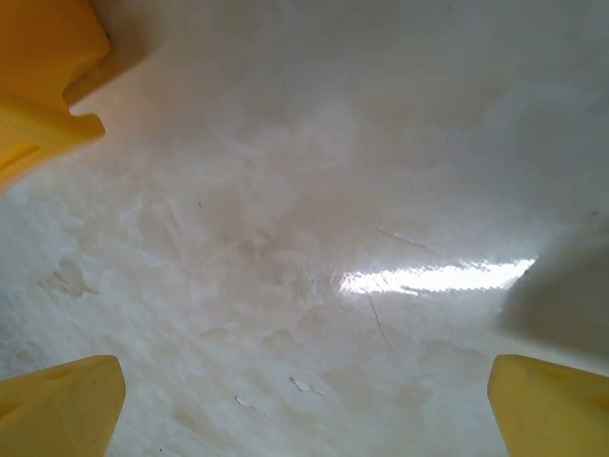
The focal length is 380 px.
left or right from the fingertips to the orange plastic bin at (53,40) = left
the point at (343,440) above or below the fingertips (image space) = below
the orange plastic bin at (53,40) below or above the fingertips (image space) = above
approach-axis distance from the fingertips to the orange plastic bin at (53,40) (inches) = 1.6
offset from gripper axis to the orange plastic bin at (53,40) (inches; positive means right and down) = [-2.6, -3.0]
